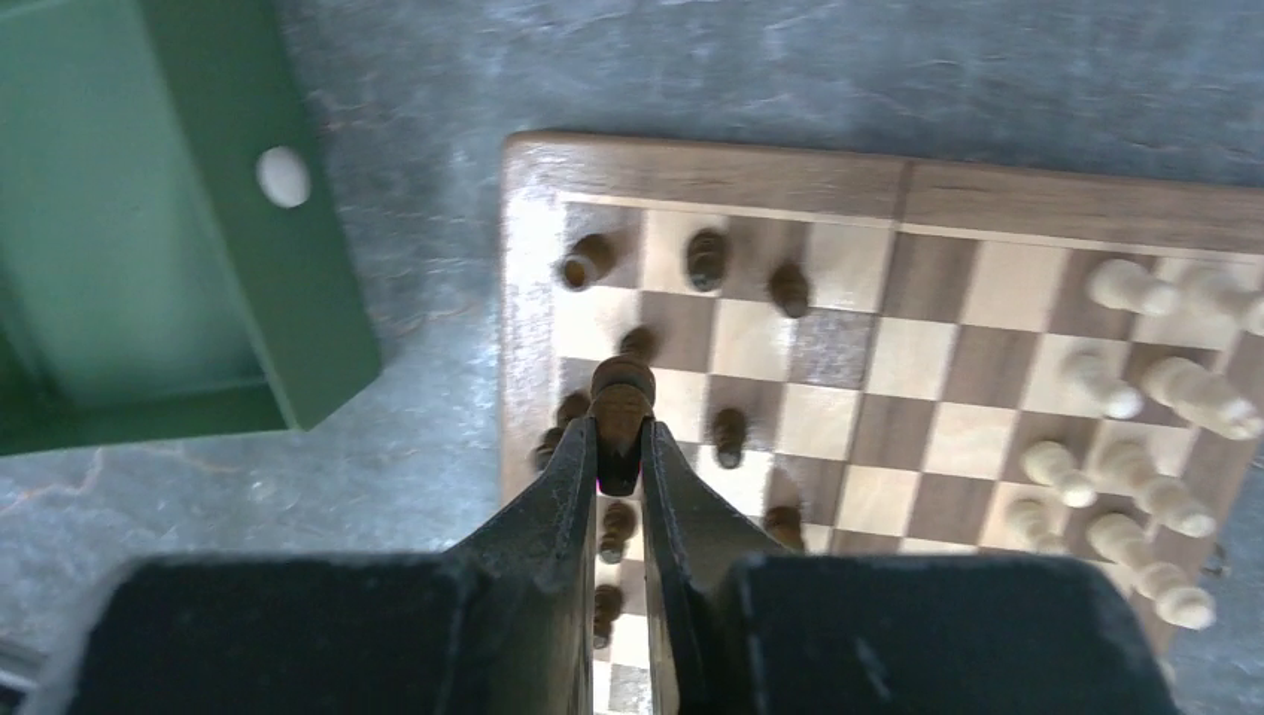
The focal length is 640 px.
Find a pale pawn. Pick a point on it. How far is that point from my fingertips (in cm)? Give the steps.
Where the fingertips would meet: at (620, 435), depth: about 14.9 cm
Pale pawn: at (1051, 468), depth: about 23.4 cm
Forward = object depth - fingertip depth = 23.4 - 14.9 = 8.5 cm
Right of the fingertips: about 15.7 cm
Down from the fingertips: about 2.3 cm
Total distance = sqrt(forward^2 + right^2 + down^2) = sqrt(8.5^2 + 15.7^2 + 2.3^2) = 18.0 cm
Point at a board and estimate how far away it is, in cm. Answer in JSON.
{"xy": [898, 391], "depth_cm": 24.4}
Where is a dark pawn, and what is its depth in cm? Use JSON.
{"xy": [708, 245], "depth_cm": 22.7}
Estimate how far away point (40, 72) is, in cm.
27.3
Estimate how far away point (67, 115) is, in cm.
27.8
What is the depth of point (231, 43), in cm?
22.7
